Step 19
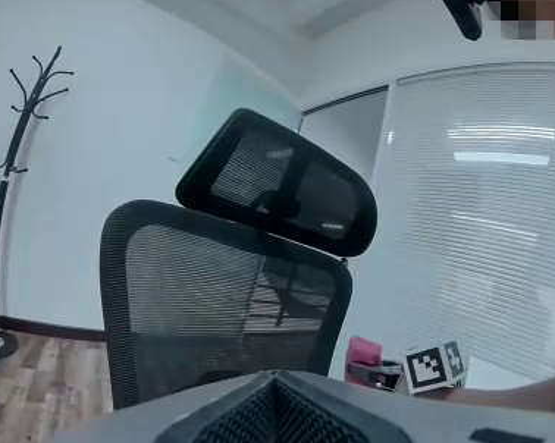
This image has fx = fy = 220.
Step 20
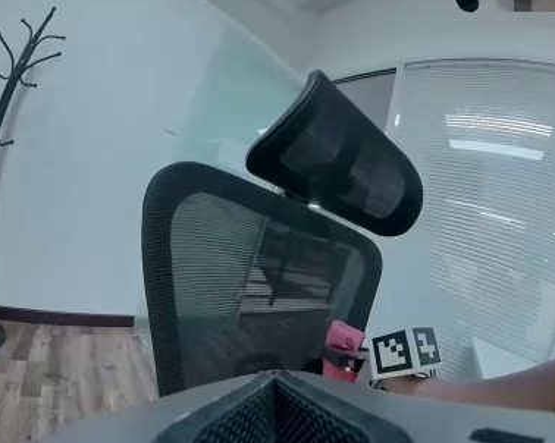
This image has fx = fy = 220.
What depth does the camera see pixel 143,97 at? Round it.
117 cm
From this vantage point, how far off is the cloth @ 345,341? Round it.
33 cm
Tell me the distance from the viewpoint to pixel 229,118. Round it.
157 cm
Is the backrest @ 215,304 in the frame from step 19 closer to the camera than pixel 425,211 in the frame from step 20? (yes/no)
Yes
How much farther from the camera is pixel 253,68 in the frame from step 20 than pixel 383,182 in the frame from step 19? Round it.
38 cm
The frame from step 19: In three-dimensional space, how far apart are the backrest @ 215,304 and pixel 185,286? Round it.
6 cm
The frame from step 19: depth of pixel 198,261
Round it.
36 cm
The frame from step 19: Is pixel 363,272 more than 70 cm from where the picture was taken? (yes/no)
Yes
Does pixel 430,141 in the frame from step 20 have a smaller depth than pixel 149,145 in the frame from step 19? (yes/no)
Yes
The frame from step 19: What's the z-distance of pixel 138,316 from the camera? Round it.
28 cm
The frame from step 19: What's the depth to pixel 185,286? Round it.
33 cm
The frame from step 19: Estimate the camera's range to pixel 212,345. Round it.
33 cm
